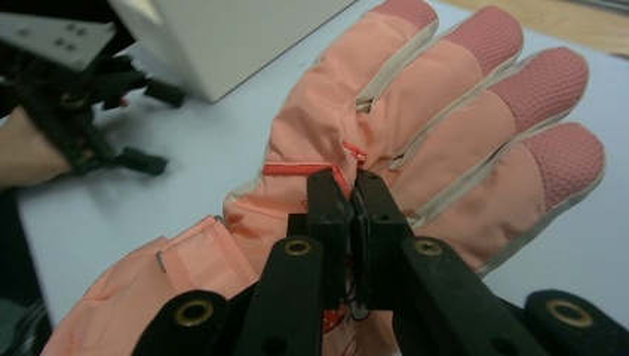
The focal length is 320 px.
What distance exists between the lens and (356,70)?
145mm

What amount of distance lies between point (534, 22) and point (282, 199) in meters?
0.39

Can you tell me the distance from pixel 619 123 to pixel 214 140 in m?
0.35

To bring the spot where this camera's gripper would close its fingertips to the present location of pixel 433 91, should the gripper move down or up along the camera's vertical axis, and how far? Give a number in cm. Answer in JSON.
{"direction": "up", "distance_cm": 4.2}

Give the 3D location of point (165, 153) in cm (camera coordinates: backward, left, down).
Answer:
(-33.1, 15.3, -2.5)

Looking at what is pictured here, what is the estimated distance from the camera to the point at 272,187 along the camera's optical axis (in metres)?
0.14

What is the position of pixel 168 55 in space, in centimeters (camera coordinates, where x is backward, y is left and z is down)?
(-35.8, 16.2, -13.6)

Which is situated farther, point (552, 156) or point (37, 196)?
point (37, 196)

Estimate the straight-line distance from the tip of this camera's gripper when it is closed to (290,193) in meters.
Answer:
0.03

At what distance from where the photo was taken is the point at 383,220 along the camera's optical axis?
0.08 meters

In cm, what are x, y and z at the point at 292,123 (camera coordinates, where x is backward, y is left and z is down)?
(-14.6, 0.9, -2.4)

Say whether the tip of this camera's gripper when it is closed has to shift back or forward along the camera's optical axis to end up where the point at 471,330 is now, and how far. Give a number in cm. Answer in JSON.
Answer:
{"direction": "back", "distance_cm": 6.3}

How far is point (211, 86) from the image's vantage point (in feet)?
1.13

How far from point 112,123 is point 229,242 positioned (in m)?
0.33

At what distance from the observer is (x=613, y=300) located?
196mm

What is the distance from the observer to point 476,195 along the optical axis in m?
0.11

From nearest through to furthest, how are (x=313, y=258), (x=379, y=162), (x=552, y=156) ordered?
(x=313, y=258), (x=552, y=156), (x=379, y=162)

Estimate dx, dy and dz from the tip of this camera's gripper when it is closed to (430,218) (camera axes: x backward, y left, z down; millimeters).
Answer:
(-2, -33, 8)

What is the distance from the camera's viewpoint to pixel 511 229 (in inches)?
3.94

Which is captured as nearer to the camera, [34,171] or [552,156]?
[552,156]

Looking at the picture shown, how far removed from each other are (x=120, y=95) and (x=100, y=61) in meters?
0.04

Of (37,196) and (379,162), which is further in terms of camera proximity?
(37,196)

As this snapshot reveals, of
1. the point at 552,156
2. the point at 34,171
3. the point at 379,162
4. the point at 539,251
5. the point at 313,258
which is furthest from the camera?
the point at 34,171

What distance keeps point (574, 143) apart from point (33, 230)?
408 mm

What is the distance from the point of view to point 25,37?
239mm

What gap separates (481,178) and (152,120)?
0.35 meters

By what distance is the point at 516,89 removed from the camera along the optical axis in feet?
0.38
